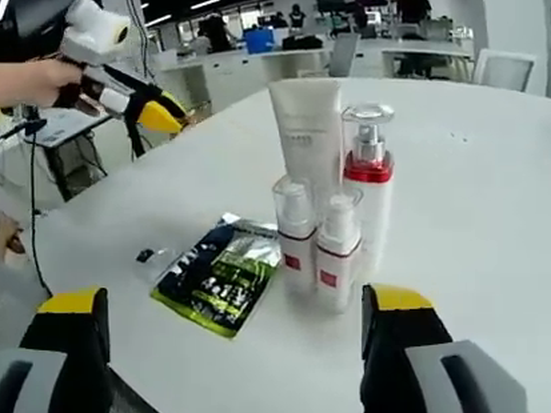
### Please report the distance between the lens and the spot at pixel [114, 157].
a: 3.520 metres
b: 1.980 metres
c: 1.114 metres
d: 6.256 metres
b: 1.980 metres

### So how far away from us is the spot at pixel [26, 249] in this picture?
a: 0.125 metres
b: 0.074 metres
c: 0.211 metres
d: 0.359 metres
d: 0.359 metres

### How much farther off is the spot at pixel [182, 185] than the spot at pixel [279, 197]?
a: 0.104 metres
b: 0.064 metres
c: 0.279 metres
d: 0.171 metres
c: 0.279 metres

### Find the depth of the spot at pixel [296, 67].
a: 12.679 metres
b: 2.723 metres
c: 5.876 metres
b: 2.723 metres

